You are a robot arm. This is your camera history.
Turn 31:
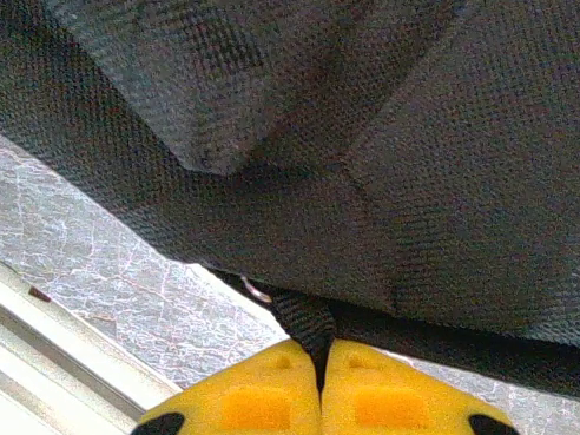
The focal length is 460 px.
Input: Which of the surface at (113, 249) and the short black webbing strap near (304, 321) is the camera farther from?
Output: The surface at (113, 249).
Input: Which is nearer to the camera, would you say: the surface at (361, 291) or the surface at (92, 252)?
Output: The surface at (361, 291).
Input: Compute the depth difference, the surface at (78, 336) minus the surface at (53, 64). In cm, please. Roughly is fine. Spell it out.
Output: Twelve centimetres.
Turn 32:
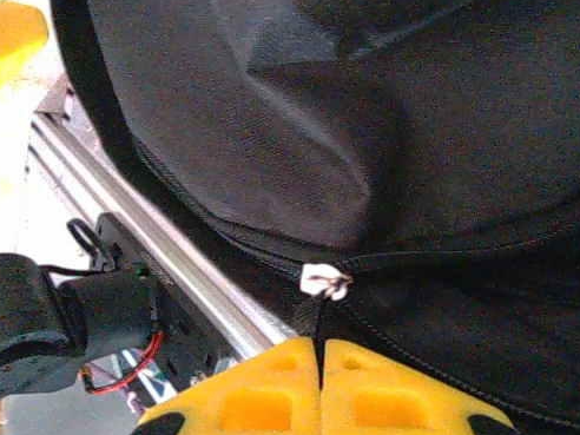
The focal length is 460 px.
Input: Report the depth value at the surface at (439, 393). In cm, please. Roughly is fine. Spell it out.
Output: Seven centimetres.
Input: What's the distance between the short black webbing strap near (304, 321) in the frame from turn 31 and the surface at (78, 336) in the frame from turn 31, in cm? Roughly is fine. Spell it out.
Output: Fifteen centimetres.
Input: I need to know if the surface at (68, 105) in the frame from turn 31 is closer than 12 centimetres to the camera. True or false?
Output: True.
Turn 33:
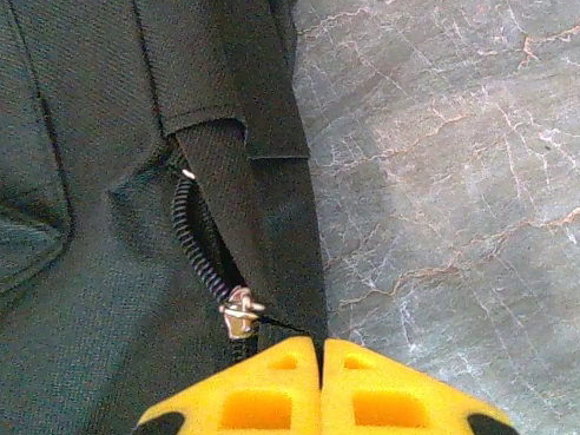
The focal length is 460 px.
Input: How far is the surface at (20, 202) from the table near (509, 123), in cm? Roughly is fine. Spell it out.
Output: Eighteen centimetres.
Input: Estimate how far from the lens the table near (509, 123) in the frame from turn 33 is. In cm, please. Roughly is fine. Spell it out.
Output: Eighteen centimetres.
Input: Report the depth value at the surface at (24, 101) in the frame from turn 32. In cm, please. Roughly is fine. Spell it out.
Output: Fifty-five centimetres.
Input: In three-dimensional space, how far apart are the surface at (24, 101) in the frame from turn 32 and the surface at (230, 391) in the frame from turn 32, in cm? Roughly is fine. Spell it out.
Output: Fifty-nine centimetres.
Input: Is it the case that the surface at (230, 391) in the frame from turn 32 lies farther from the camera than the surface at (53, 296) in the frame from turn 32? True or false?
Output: False.
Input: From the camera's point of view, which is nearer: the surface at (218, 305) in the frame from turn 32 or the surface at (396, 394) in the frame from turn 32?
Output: The surface at (396, 394) in the frame from turn 32.
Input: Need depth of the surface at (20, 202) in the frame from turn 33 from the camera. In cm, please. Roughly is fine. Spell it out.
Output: Fourteen centimetres.
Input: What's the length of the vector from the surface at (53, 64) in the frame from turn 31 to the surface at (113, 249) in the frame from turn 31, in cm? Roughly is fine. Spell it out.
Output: Twelve centimetres.
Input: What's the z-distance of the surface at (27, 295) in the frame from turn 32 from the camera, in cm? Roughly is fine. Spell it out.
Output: Thirty centimetres.
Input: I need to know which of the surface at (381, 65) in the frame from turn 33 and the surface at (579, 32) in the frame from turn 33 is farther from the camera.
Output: The surface at (381, 65) in the frame from turn 33.
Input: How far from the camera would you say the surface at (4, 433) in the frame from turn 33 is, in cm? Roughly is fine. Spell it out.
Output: Fifteen centimetres.
